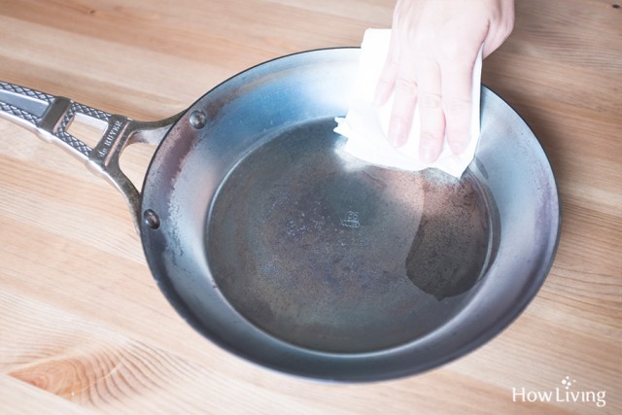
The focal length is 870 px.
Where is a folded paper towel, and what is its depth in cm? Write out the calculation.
Pixel: (377, 119)
Opposite edges: (356, 84), (461, 173)
Apparent size = sqrt((461 - 356)**2 + (173 - 84)**2) = 138 px
Actual size ~ 9.3 cm
Distance = focal length * actual size / apparent size = 870 * 9.3 / 138 = 58.6 cm
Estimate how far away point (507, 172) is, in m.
0.549
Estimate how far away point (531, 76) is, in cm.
63.5
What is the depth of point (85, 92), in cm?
64.7
